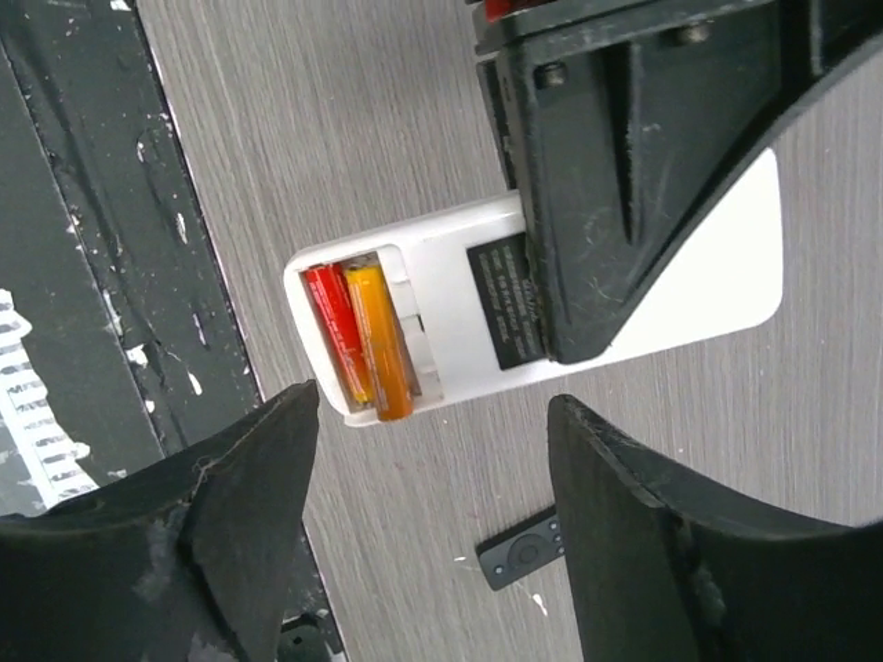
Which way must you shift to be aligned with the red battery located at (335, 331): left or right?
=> left
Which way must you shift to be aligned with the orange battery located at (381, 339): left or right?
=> left
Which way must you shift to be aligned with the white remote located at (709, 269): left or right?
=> right
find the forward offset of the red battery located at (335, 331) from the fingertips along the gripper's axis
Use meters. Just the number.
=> 0.021
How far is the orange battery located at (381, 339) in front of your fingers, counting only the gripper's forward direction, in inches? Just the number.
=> 0.7
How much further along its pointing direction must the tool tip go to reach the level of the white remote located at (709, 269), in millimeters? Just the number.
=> 32
